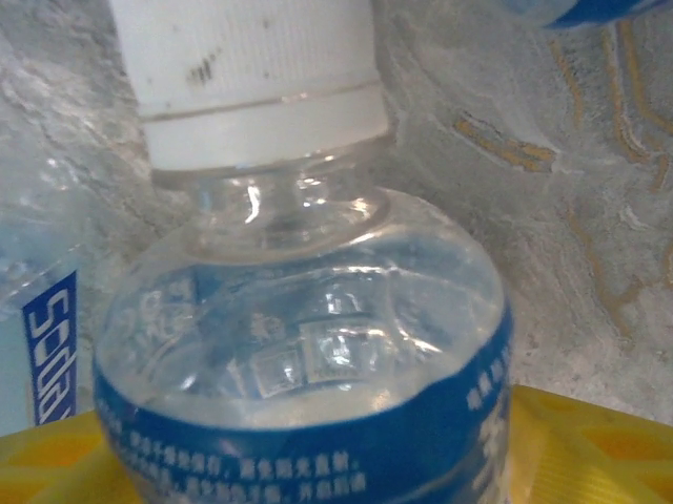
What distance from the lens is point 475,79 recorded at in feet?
0.267

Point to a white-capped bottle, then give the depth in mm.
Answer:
(296, 316), 74 mm

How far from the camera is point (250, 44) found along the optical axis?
0.235ft

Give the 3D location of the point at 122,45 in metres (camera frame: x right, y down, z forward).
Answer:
(-0.041, -0.039, 0.077)

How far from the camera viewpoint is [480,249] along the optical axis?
9.5cm

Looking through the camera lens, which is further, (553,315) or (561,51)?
(553,315)

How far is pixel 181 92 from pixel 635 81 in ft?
0.293

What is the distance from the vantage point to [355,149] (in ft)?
0.280

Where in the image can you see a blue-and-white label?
(45, 352)

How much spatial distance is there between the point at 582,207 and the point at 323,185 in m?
0.059

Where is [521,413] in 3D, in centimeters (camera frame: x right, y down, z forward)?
(3.6, 3.1, 8.0)

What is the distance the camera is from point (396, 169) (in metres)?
0.089

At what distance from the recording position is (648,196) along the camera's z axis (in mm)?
91

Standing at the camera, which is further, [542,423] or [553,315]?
[553,315]

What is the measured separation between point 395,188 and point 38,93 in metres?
0.076

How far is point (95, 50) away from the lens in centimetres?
7.9

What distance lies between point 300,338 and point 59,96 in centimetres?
6.9

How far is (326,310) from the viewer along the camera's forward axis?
0.075 meters
